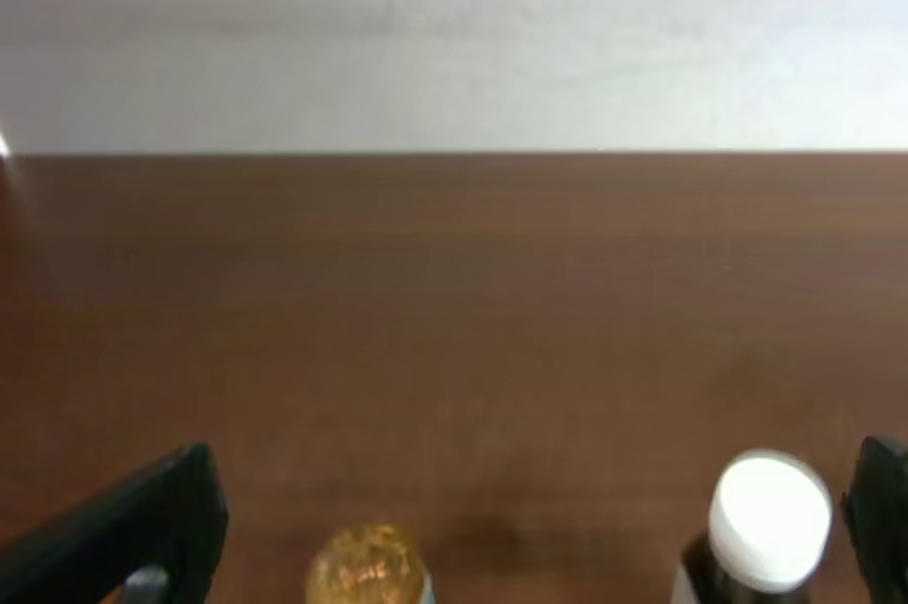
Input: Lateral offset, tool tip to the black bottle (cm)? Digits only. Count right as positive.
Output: 5.6
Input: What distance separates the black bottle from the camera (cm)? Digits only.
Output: 17.0
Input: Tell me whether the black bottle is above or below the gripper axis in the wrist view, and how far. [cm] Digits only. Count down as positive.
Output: 7.7
